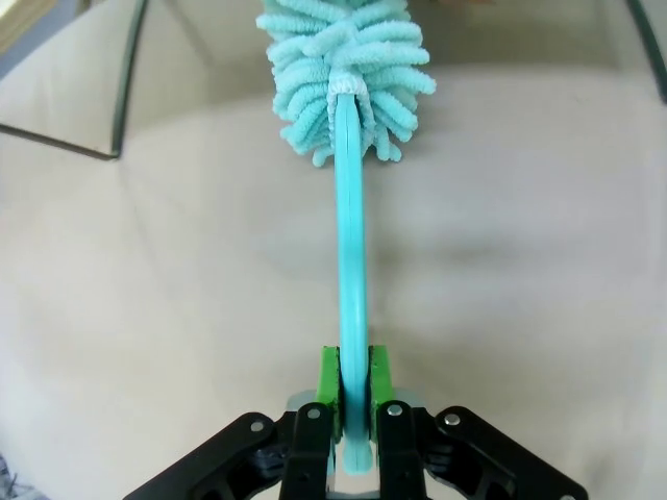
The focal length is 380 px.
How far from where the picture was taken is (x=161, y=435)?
0.25 meters

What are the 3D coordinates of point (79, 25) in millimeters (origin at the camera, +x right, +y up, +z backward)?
(-289, 267, -299)

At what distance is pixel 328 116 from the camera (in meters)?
0.15

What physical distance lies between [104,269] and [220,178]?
13.1cm

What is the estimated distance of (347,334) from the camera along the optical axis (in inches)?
5.08

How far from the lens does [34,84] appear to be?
0.32 m

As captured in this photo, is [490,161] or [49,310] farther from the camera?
[49,310]

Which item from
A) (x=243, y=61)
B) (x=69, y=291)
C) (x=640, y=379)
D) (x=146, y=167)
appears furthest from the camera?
(x=69, y=291)

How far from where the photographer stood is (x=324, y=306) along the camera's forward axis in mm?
212

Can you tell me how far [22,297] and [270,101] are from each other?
347 millimetres

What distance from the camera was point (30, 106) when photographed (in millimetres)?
319

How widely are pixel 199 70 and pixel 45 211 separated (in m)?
0.22

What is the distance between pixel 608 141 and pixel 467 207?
9.6cm

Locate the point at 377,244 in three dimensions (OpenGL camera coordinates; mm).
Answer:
(25, 8, -204)

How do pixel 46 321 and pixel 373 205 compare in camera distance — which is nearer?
pixel 373 205

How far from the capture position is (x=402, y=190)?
0.20m

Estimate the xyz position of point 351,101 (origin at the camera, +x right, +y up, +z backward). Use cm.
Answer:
(0.7, 6.0, -13.5)

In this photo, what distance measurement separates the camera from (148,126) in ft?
0.83

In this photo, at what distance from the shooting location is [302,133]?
0.16m

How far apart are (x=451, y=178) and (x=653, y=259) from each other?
0.13 m

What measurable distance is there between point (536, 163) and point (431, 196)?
0.06 meters

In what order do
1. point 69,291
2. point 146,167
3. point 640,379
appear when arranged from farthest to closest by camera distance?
point 69,291, point 146,167, point 640,379

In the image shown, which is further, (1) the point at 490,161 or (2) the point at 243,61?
(2) the point at 243,61
